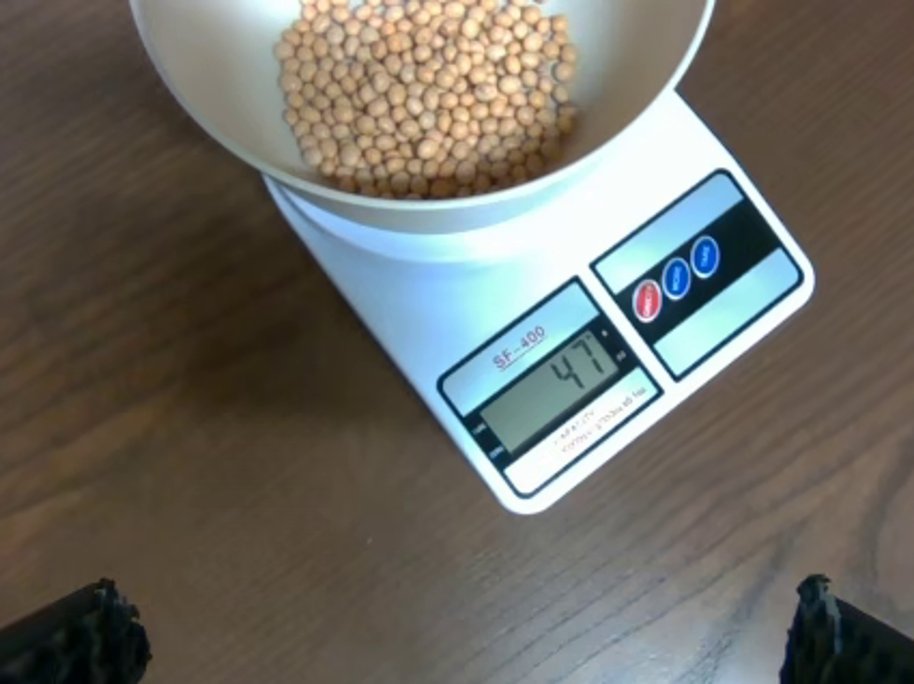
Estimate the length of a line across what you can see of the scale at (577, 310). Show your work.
Actual size ≈ 15.1 cm
Edges: (392, 357), (700, 123)
Size in pixels = √((700 − 392)² + (357 − 123)²) = 387 px
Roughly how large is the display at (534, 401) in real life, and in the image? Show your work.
Actual size ≈ 5.1 cm
Edges: (495, 431), (605, 349)
Size in pixels = √((605 − 495)² + (431 − 349)²) = 137 px
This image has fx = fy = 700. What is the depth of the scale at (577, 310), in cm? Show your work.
Distance from the camera = focal length × actual size ÷ size in pixels = 700 × 15.1 ÷ 387 = 27.3 cm
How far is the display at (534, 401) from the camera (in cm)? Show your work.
Distance from the camera = focal length × actual size ÷ size in pixels = 700 × 5.1 ÷ 137 = 26.1 cm
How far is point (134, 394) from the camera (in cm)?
27.1
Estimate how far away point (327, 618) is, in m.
0.259
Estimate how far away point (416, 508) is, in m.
0.266
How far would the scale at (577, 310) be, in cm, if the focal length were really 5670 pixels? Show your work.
Distance from the camera = focal length × actual size ÷ size in pixels = 5670 × 15.1 ÷ 387 = 221.2 cm
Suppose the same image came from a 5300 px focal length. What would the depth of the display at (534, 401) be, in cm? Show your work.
Distance from the camera = focal length × actual size ÷ size in pixels = 5300 × 5.1 ÷ 137 = 197.3 cm
